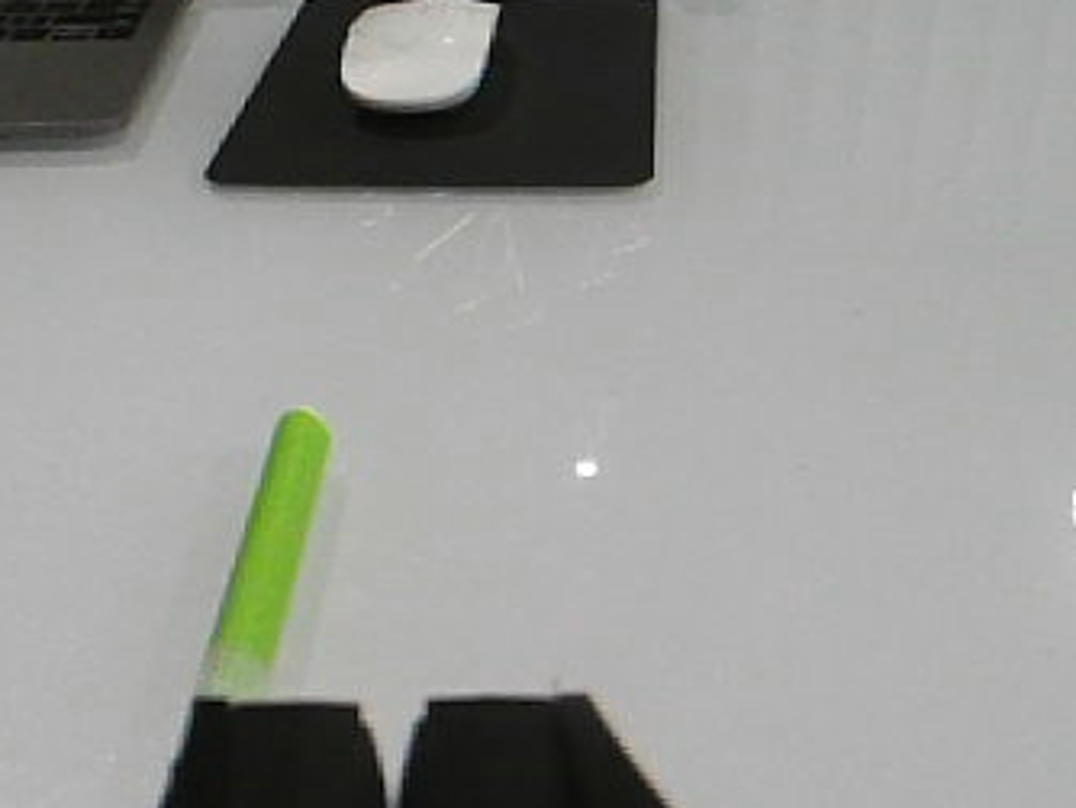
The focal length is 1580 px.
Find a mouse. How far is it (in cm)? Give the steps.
Pixel: (417, 56)
Edge pixels: (343, 53), (488, 53)
Span in pixels = 488 − 343 = 145 px
True span ≈ 5.7 cm
Depth = focal length × true span / span in pixels = 1580 × 5.7 / 145 = 62.1 cm
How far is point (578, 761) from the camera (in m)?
0.106
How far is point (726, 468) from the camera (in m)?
0.413
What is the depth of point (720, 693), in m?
0.343
